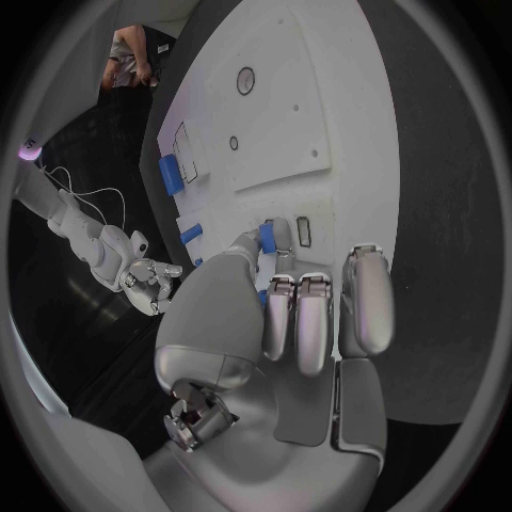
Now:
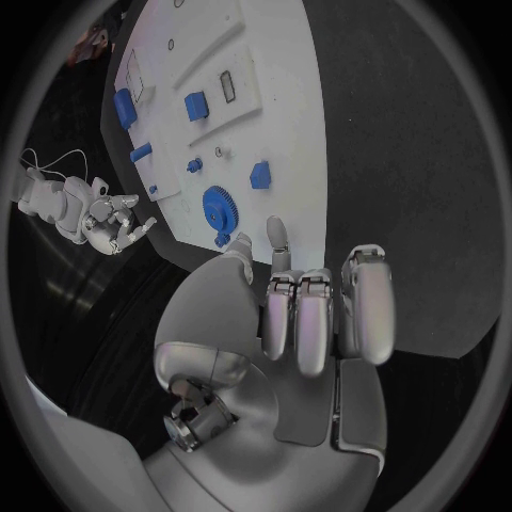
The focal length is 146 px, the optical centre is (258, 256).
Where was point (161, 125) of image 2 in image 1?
[214, 213]
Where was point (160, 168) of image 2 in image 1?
[210, 250]
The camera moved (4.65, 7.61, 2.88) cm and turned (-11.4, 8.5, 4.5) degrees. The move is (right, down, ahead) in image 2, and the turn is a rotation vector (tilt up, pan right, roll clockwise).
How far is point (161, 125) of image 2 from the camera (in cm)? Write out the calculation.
In image 1: (214, 213)
Lens distortion: too large to triangulate
Depth by eye ~ 16.1 cm
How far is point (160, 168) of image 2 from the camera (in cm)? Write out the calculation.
In image 1: (210, 250)
Lens distortion: too large to triangulate
Depth by eye ~ 20.4 cm
